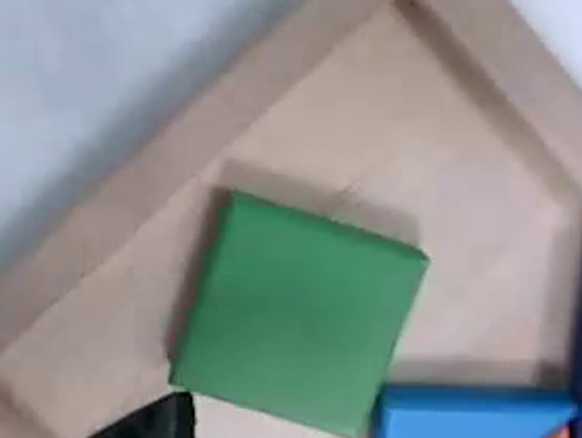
The camera is separated from the spot at pixel 86,237 by 165 mm.
The image puts the green square at 298,315 at a depth of 164 mm.
In camera coordinates, the spot at pixel 195,179 has a depth of 166 mm.
The distance between the camera and the square wooden tray at 174,181 comes out to 164 mm.
